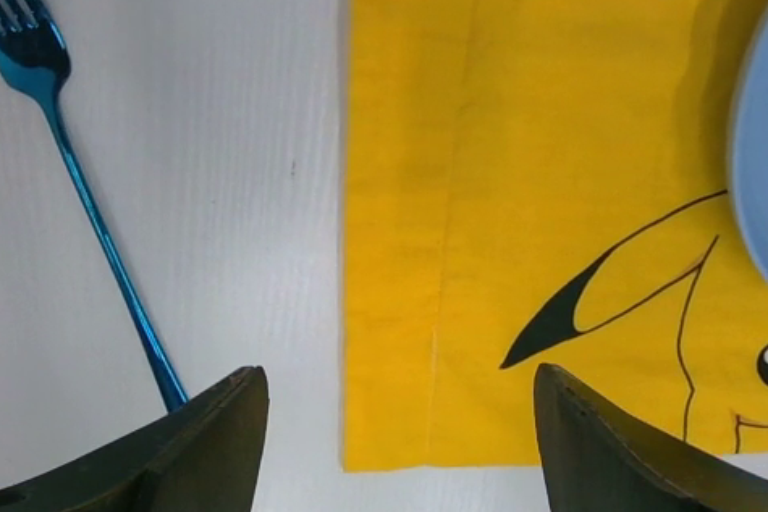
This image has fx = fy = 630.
How far are the tips of the gripper jaws from the blue fork? 7.1 inches.
